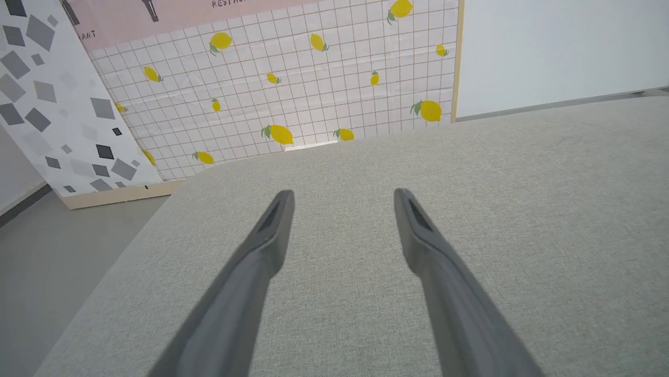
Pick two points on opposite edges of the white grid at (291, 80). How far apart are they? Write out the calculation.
Real span ~ 124.3 cm
Edges: (123, 115), (454, 47)
Apparent span = sqrt((454 - 123)**2 + (115 - 47)**2) = 338 px
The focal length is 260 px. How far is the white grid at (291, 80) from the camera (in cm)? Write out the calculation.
Depth = focal length * real span / apparent span = 260 * 124.3 / 338 = 95.6 cm
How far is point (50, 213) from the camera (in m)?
1.260
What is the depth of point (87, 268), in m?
0.884
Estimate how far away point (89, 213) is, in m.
1.187
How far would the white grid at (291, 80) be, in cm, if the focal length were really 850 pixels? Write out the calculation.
Depth = focal length * real span / apparent span = 850 * 124.3 / 338 = 312.6 cm
